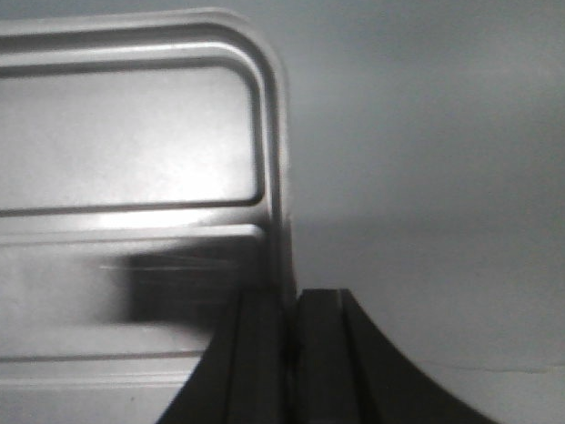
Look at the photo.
Is point [254, 407] or point [12, 378] the nearer one?
Answer: Point [254, 407].
Tell me how far it is between point [105, 328] and the tray at [131, 132]. Answer in centimeters.
Answer: 5.7 cm.
Do you think point [205, 304] or point [318, 300] is closer to the camera?
Answer: Point [318, 300].
Guess how far the tray at [131, 132] is from the lens. Answer in centimeters.
Answer: 12.5 cm.
How much distance separates the camera from point [23, 106]? Answer in centimeters.
Answer: 12.5 cm.
Camera-to-point [12, 282] range? Answer in centimeters.
Answer: 13.0 cm.
Camera-to-point [105, 328] range? Answer in centimeters.
Answer: 13.3 cm.
